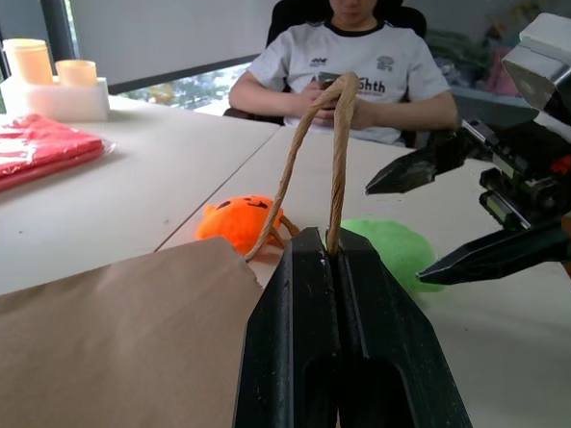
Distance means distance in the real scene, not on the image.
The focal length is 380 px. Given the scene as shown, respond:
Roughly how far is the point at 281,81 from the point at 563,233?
1.01m

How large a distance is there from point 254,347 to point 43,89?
670mm

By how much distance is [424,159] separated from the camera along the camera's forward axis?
10.14 inches

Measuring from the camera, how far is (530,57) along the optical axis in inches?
7.49

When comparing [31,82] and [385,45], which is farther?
[385,45]

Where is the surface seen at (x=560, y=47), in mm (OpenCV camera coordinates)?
(127, -77, 175)

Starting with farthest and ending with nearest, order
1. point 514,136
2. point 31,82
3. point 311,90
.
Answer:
point 311,90 → point 31,82 → point 514,136

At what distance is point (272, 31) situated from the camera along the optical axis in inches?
45.85

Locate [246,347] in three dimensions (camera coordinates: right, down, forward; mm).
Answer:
(-6, 22, 62)

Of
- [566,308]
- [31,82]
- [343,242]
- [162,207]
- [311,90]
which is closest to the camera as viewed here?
[343,242]

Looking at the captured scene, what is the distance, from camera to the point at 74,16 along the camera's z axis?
2.892ft

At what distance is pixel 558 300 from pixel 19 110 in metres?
0.73

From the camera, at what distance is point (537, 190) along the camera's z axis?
8.35 inches

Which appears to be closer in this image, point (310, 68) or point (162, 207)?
point (162, 207)

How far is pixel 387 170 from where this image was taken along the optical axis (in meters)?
0.26

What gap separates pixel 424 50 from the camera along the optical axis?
108.0 centimetres

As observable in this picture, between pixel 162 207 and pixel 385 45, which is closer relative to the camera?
pixel 162 207

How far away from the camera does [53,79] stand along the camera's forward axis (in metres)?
0.61

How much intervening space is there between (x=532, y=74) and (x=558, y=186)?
67 mm

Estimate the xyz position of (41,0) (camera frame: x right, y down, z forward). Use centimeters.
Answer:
(-54.0, -47.5, 83.4)

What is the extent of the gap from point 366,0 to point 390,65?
180 millimetres

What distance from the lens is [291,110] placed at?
101.0 centimetres
